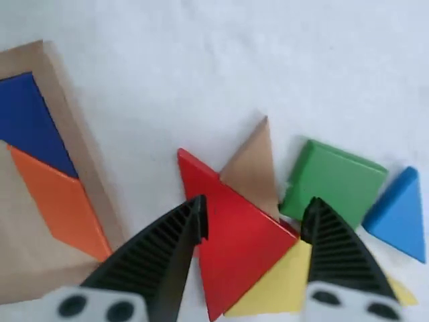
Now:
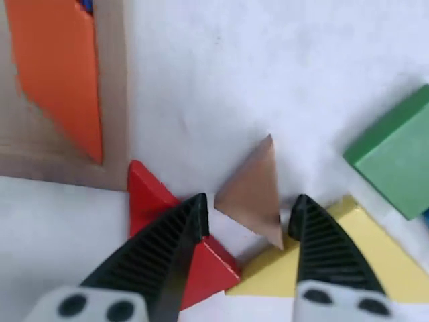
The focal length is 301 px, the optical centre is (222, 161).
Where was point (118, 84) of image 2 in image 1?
[104, 210]
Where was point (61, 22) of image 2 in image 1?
[56, 188]
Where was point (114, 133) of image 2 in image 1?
[114, 240]
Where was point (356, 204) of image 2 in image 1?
hidden
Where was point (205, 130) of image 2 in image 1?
hidden
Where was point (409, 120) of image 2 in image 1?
[301, 165]
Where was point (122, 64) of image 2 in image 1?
[101, 197]
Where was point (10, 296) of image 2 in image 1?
out of view
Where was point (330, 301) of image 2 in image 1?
on the gripper
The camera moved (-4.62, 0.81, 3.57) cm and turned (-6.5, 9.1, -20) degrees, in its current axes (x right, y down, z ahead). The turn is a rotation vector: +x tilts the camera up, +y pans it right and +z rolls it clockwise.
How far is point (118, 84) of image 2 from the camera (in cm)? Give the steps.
Same point in image 1: (104, 210)
Lens distortion: small
Without the rotation = (104, 210) rotated by (6.5, -9.1, 20) degrees = (42, 123)
Shift in x = 42 − 118 = -76 px
Pixels from centre = 42 − 222 = -180 px
Depth = (focal length × move right − pixels from centre × move ahead) / shift = (301 × (-4.62) − (-180) × 3.57) / (-76) = (-1390.62 − (-642.6)) / (-76) = -748.02 / (-76) = 9.8 cm
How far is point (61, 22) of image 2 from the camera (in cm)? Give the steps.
Same point in image 1: (56, 188)
Lens distortion: small
Without the rotation = (56, 188) rotated by (6.5, -9.1, 20) degrees = (-7, 81)
Shift in x = -7 − 61 = -68 px
Pixels from centre = -7 − 222 = -229 px
Depth = (focal length × move right − pixels from centre × move ahead) / shift = (301 × (-4.62) − (-229) × 3.57) / (-68) = (-1390.62 − (-817.53)) / (-68) = -573.09 / (-68) = 8.4 cm
